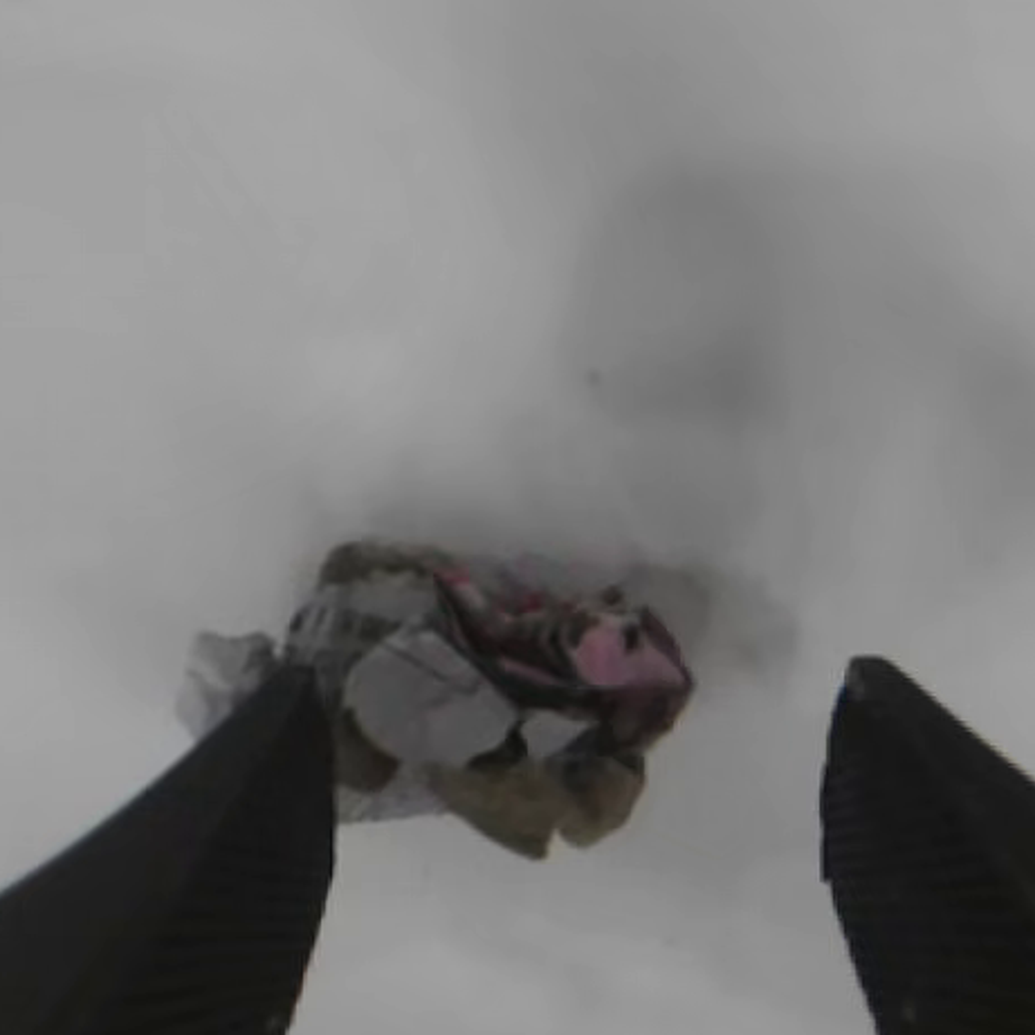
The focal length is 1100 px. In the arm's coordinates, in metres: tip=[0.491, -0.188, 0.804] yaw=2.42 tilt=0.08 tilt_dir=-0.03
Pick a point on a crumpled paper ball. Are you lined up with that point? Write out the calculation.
Crumpled paper ball: pixel (454, 721)
Where the gripper would land: (571, 694)
Gap right in the picture ≈ -0.012 m
Gap up in the picture ≈ -0.001 m
Picture right, in the arm's axes = (cos(yaw), sin(yaw)) = (cos(2.42), sin(2.42)) = (-0.751, 0.661)
Picture up, in the arm's axes = (-sin(yaw), cos(yaw)) = (-0.661, -0.751)
Move = gap right × picture right + gap up × picture up = -0.012 × (-0.751, 0.661) + (-0.001) × (-0.661, -0.751) = (0.010, -0.007) m
Target = tip + move = (0.491, -0.188) + (0.010, -0.007) = (0.501, -0.195) m
Distance to move = √(0.010² + (-0.007)²) = 0.012 m
Lined up (within 0.02 m)? 0.012 < 0.02, so yes
